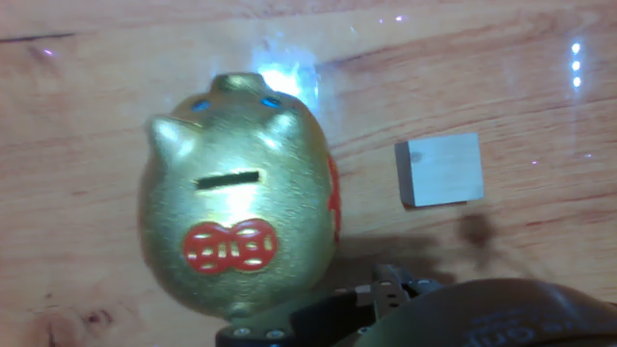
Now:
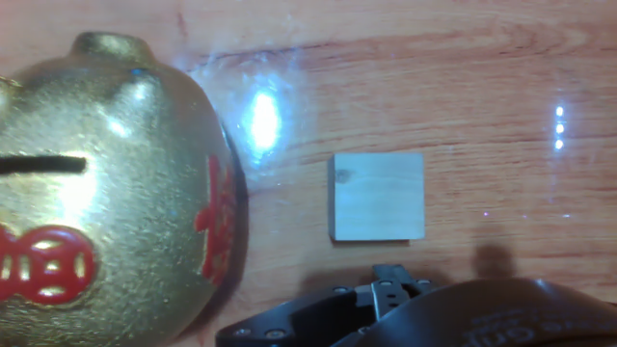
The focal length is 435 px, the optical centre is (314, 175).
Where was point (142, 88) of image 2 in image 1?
[287, 117]
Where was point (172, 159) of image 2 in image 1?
[308, 164]
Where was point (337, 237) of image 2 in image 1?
[416, 204]
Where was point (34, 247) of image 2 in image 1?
[239, 234]
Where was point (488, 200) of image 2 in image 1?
[526, 161]
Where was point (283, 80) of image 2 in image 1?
[352, 83]
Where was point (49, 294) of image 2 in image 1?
[251, 264]
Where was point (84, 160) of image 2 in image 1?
[258, 172]
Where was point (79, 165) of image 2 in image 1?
[255, 176]
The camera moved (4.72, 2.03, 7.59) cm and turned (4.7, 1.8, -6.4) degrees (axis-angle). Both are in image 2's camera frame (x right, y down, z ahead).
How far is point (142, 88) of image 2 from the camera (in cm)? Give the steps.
In image 1: (287, 117)
Lens distortion: small
Corrected for the turn = (287, 117) rotated by (-4.7, -1.8, 6.4) degrees = (278, 149)
Disparity in x = 278 - 142 = 136 px
Pixels from centre = 278 - 314 = -36 px
Depth = (focal length × move right - pixels from centre × move ahead) / disparity = (435 × 4.72 - (-36) × 7.59) / 136 = (2053.2 - (-273.24)) / 136 = 2326.44 / 136 = 17.1 cm
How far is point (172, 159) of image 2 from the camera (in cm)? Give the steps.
In image 1: (308, 164)
Lens distortion: small
Corrected for the turn = (308, 164) rotated by (-4.7, -1.8, 6.4) degrees = (294, 198)
Disparity in x = 294 - 172 = 122 px
Pixels from centre = 294 - 314 = -20 px
Depth = (focal length × move right - pixels from centre × move ahead) / disparity = (435 × 4.72 - (-20) × 7.59) / 122 = (2053.2 - (-151.8)) / 122 = 2205 / 122 = 18.1 cm
